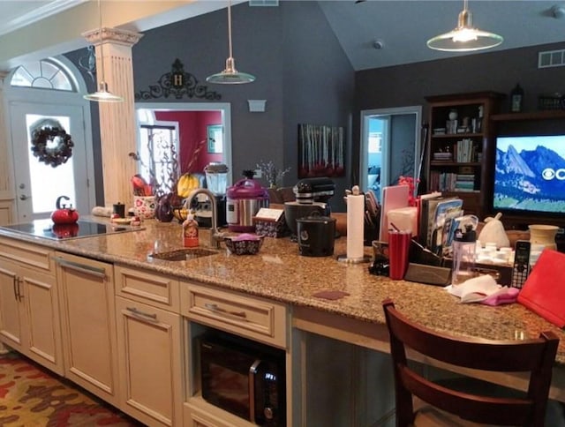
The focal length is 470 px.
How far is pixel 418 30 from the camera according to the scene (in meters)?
5.87

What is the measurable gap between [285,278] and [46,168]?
16.7ft

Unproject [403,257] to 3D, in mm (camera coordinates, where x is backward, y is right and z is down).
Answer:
(-1753, 452, 163)

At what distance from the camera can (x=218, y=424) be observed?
190 cm

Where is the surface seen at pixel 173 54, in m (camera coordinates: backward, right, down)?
(-6.13, -1.42, -2.07)

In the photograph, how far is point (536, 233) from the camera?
5.67 feet

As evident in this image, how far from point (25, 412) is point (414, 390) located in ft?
7.37

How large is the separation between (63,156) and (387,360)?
5.18 metres

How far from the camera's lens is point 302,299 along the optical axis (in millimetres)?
1572

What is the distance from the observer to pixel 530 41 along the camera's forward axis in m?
5.46

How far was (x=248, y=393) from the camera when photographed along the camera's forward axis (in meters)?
1.84

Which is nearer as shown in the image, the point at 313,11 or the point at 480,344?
the point at 480,344

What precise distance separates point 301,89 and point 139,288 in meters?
4.54

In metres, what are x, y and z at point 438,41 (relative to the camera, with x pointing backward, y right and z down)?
(-2.33, 0.77, -0.85)

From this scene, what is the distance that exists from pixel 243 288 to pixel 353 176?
5.27 metres

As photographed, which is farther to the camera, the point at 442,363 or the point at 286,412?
the point at 286,412

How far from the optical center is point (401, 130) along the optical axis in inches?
310

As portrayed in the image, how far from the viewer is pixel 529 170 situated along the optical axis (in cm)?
543

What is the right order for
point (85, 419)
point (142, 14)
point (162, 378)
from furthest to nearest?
point (142, 14) > point (85, 419) > point (162, 378)

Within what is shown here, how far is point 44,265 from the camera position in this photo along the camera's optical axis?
8.96ft

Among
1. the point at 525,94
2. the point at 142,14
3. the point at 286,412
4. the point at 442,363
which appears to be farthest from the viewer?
the point at 525,94

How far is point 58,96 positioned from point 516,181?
5.60 meters

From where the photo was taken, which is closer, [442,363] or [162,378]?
[442,363]
